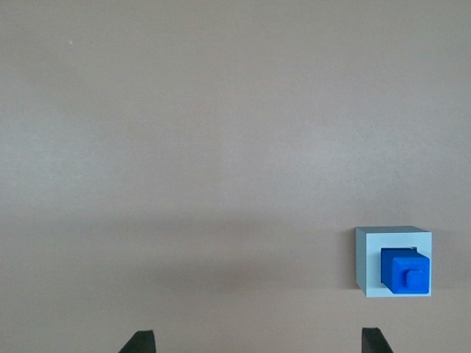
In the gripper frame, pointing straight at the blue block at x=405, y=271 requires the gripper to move down.
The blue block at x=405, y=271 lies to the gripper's right.
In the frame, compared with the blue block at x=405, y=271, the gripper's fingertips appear lower.
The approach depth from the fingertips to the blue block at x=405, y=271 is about 26.3 centimetres.
